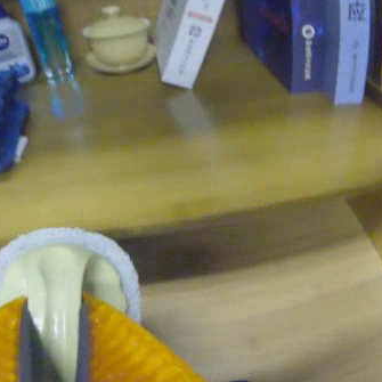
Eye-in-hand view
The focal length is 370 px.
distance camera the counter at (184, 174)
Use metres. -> The counter at (184, 174) sits about 0.276 metres away.
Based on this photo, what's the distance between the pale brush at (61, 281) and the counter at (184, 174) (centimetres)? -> I'd say 15.7 centimetres.
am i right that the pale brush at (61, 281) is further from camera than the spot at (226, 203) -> No.
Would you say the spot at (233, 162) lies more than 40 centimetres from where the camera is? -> No.
